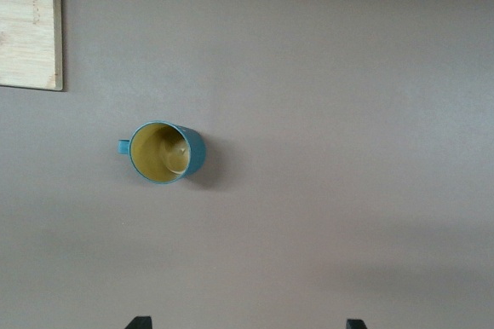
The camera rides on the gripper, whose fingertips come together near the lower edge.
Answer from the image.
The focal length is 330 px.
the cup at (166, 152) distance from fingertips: 0.415m.
